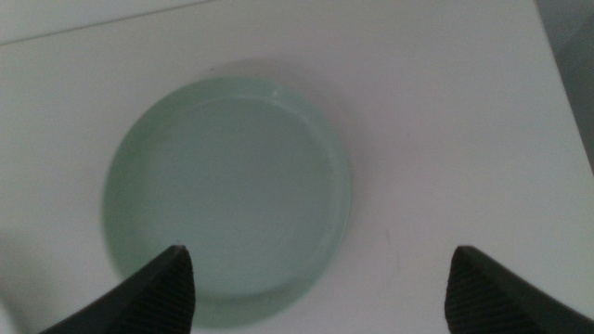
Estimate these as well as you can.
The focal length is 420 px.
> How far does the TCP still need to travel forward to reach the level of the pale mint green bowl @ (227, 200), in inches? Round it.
about 7 inches
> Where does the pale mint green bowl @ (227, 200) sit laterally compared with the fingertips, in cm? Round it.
left by 6 centimeters
